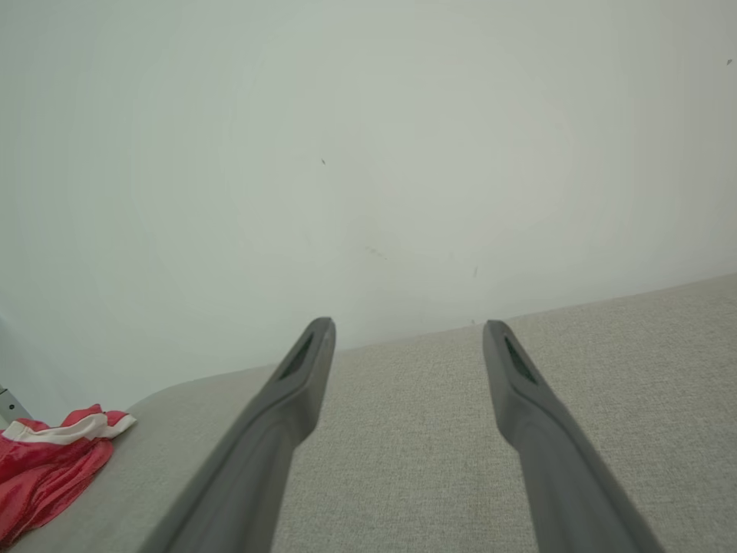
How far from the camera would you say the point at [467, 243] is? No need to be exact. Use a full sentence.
The estimated depth of the point at [467, 243] from the camera is 60 centimetres.

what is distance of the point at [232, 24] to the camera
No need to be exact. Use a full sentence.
In camera coordinates, the point at [232, 24] has a depth of 57 centimetres.

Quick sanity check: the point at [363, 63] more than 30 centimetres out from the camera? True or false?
True

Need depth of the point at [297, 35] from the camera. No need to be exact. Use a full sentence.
The camera sees the point at [297, 35] at a depth of 55 centimetres.

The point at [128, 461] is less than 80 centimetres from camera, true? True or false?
True

